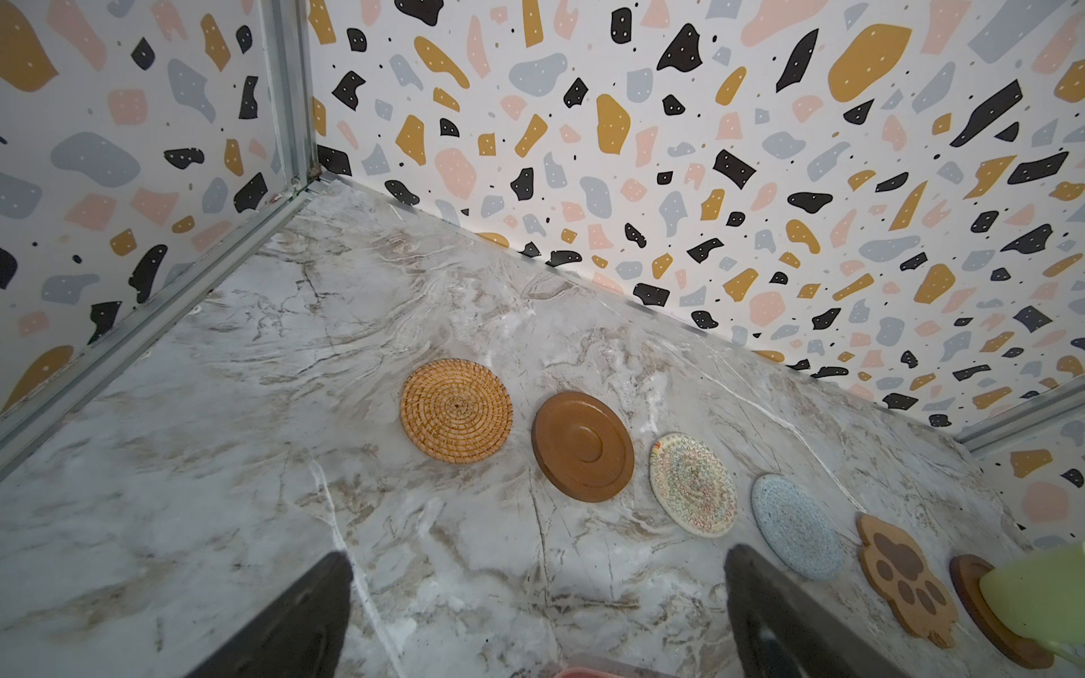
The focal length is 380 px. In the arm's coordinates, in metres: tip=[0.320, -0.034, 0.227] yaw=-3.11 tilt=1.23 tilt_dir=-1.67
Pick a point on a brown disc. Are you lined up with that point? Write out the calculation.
Brown disc: at (582, 443)
Spot straight below the gripper: (416, 674)
Gap right in the image ~ 0.130 m
Gap up in the image ~ 0.174 m
Image right, in the arm's axes = (cos(yaw), sin(yaw)) = (cos(-3.11), sin(-3.11)) = (-1.000, -0.032)
Image up, in the arm's axes = (-sin(yaw), cos(yaw)) = (0.032, -1.000)
Move = gap right * image right + gap up * image up = 0.130 * (-1.000, -0.032) + 0.174 * (0.032, -1.000) = (-0.124, -0.178) m
New position = tip + move = (0.320, -0.034) + (-0.124, -0.178) = (0.196, -0.212) m
Length of the move = sqrt((-0.124)**2 + (-0.178)**2) = 0.217 m
Lined up (within 0.02 m)? 0.217 >= 0.02, so no
